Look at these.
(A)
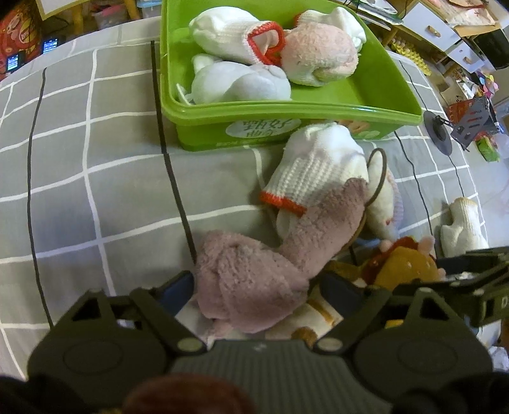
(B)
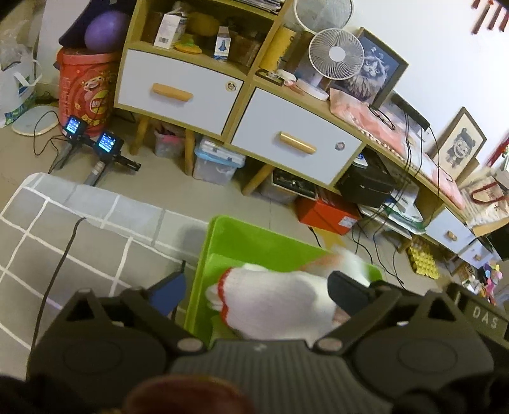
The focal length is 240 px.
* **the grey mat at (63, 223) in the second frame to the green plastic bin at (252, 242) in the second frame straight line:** 24.0 centimetres
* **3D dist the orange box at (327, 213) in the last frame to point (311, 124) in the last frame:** 37.4 centimetres
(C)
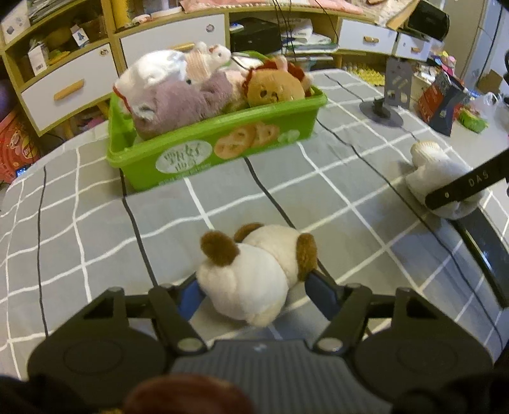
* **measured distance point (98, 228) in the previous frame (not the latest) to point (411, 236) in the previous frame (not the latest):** 112.9 centimetres
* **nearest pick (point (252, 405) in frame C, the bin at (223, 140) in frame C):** point (252, 405) in frame C
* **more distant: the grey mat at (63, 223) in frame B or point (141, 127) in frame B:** point (141, 127) in frame B
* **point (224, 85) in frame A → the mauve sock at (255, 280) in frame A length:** 13.9 centimetres
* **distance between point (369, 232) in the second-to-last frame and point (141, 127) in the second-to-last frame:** 107.8 centimetres
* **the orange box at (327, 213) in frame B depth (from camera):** 89.7 centimetres
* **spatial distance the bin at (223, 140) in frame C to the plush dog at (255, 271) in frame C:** 16.5 centimetres
